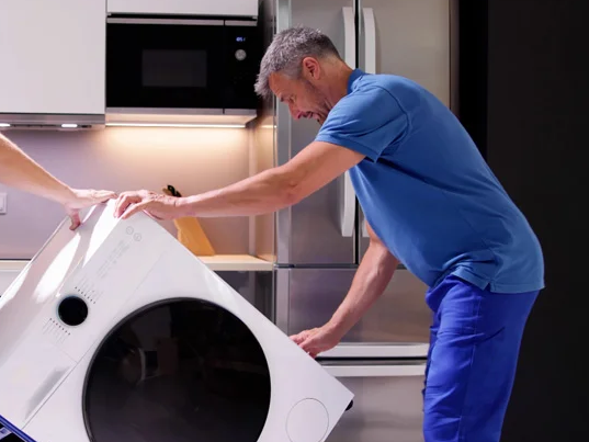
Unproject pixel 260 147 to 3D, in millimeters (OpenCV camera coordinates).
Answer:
(-133, -280, 3130)

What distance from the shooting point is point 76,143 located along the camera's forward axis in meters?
3.31

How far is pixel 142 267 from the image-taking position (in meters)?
1.56

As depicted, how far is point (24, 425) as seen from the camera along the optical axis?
4.86 feet

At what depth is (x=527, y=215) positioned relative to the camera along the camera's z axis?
2901mm

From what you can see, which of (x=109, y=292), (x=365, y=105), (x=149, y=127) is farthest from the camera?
(x=149, y=127)

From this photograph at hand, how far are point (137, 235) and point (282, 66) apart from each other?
66cm

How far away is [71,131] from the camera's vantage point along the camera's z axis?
3301 millimetres

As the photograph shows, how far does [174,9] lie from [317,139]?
138 cm

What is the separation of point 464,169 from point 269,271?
1.08 metres

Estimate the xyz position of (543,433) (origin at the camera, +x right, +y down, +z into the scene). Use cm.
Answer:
(84, 73, 292)

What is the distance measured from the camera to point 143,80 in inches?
117

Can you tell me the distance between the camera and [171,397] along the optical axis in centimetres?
159

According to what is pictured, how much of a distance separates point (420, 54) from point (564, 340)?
3.61 ft

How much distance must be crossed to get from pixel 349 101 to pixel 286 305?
1.11 m

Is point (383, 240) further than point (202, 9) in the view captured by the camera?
No

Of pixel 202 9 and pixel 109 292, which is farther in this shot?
pixel 202 9

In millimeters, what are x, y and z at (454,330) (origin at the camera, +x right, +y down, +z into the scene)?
(361, 252, 1929)

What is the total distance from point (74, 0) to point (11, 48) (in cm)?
29

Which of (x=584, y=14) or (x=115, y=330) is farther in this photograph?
(x=584, y=14)

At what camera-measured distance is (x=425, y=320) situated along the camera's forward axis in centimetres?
292

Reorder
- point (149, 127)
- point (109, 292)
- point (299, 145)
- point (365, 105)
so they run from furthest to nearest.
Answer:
1. point (149, 127)
2. point (299, 145)
3. point (365, 105)
4. point (109, 292)

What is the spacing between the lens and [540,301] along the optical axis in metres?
2.90
